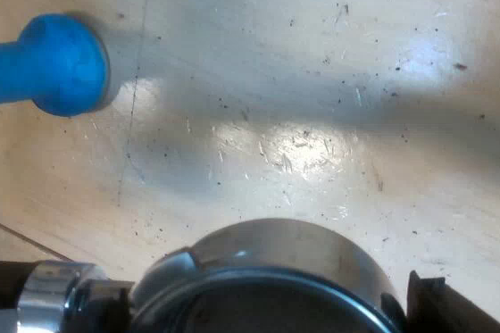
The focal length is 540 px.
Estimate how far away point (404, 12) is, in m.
0.221
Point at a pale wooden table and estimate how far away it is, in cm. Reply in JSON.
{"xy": [324, 129], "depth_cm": 24.8}
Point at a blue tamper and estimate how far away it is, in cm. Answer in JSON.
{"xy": [52, 62], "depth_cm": 25.2}
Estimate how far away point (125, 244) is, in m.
0.312
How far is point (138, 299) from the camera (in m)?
0.112
